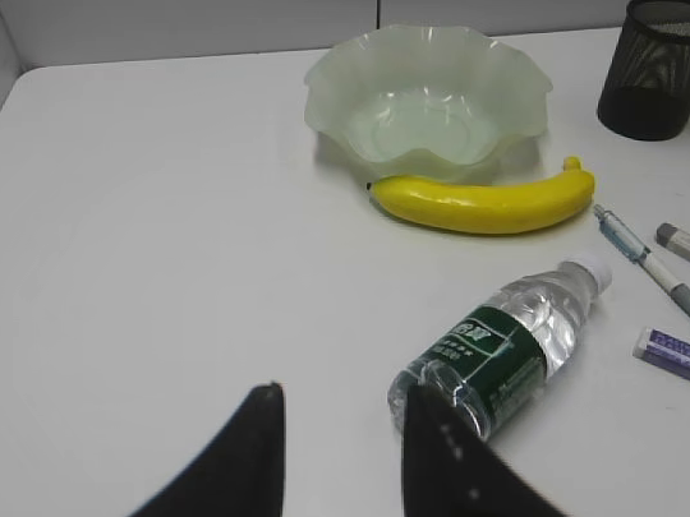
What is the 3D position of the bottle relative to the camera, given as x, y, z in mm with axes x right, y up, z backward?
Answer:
(94, -51, -344)
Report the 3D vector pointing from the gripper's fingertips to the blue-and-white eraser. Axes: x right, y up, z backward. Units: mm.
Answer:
(204, -20, -277)
